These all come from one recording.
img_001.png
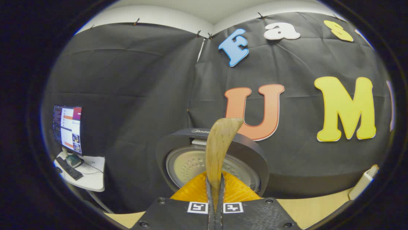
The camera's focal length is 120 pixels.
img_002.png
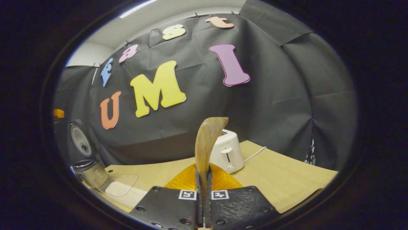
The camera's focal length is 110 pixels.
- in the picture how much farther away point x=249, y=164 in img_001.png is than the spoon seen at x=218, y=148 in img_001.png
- 3.6 centimeters
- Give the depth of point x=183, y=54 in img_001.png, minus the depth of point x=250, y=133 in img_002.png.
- 37.2 centimeters
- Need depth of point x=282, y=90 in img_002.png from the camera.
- 44.3 centimeters
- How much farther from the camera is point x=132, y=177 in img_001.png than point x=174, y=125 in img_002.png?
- 9.8 centimeters
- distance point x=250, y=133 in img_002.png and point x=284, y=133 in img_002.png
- 21.7 centimeters
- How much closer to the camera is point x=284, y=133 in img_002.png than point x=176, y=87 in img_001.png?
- 44.7 centimeters
